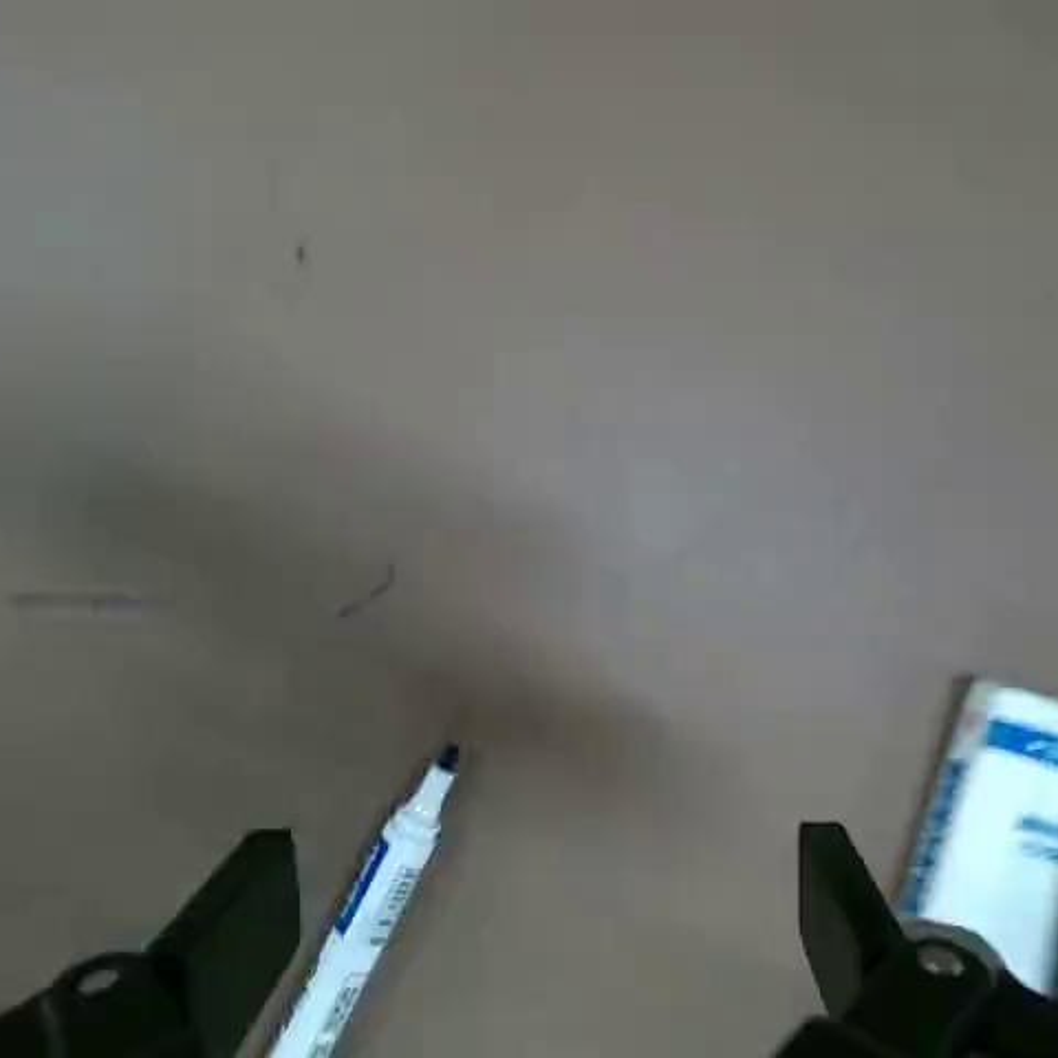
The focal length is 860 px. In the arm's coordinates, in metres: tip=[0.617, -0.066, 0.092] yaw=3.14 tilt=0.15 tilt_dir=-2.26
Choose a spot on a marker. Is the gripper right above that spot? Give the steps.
Marker: pixel (382, 891)
Going straight down, the gripper lands at: (543, 725)
Offset right in the picture ≈ -0.044 m
Offset up in the picture ≈ -0.042 m
Picture right, in the arm's axes = (cos(yaw), sin(yaw)) = (cos(3.14), sin(3.14)) = (-1.000, 0.002)
Picture up, in the arm's axes = (-sin(yaw), cos(yaw)) = (-0.002, -1.000)
Move = offset right × picture right + offset up × picture up = -0.044 × (-1.000, 0.002) + (-0.042) × (-0.002, -1.000) = (0.044, 0.042) m
Target = tip + move = (0.617, -0.066) + (0.044, 0.042) = (0.661, -0.024) m
Distance to move = √(0.044² + 0.042²) = 0.061 m
Lined up (within 0.02 m)? 0.061 ≥ 0.02, so no
